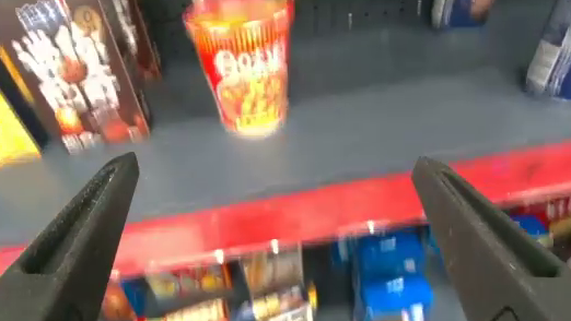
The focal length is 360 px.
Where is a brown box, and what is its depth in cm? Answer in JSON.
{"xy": [58, 36], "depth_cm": 28.4}
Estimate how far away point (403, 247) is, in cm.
57.4
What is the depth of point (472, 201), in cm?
9.6
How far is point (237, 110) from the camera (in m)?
0.328
